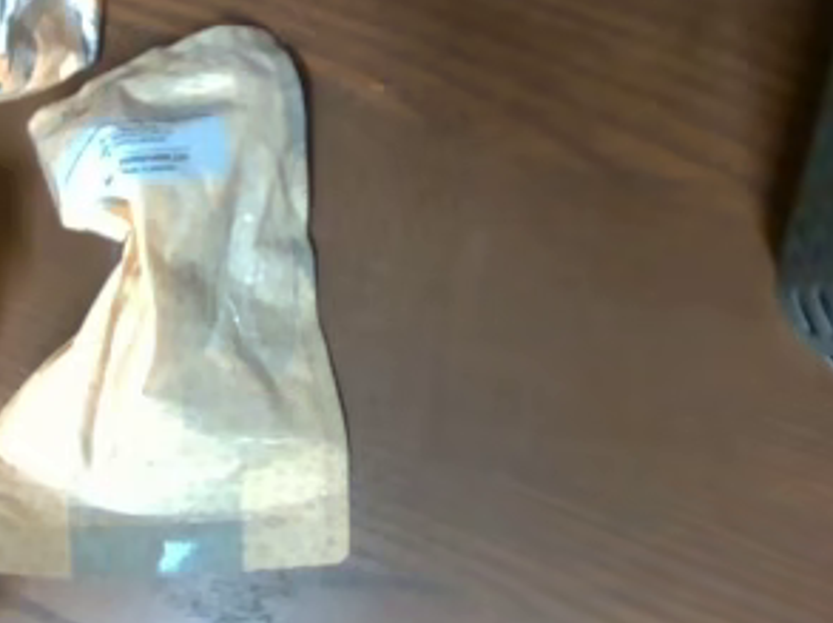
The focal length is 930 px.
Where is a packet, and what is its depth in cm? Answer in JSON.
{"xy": [157, 465], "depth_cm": 36.4}
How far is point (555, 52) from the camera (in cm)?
39.4
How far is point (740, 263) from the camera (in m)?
0.38
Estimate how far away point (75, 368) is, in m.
0.35
